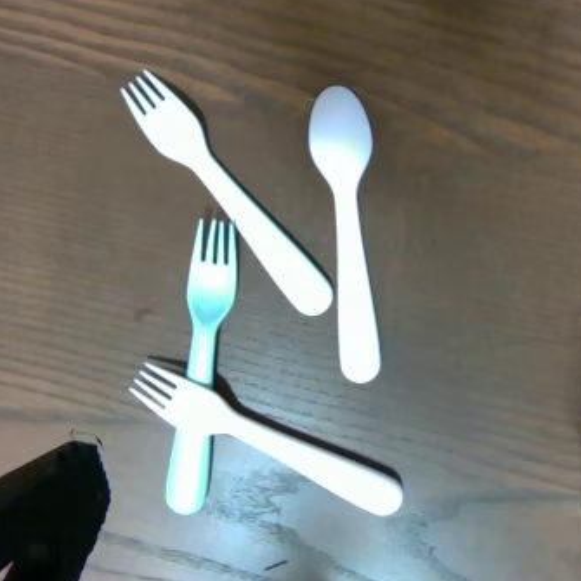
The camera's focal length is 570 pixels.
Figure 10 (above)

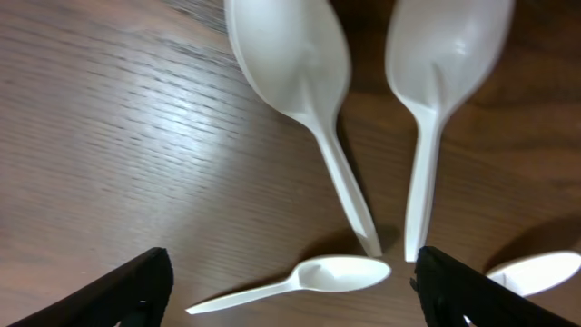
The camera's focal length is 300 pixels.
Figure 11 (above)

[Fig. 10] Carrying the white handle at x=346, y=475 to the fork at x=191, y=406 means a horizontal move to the left in the frame.
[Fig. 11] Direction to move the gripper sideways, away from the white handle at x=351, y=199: left.
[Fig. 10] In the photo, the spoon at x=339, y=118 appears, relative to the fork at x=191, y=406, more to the right.
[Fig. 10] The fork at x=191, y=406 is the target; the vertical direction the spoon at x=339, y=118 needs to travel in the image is down.
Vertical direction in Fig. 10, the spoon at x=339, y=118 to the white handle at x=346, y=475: down.
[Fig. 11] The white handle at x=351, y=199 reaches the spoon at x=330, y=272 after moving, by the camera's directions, 1 cm to the left, 5 cm down and 3 cm forward.
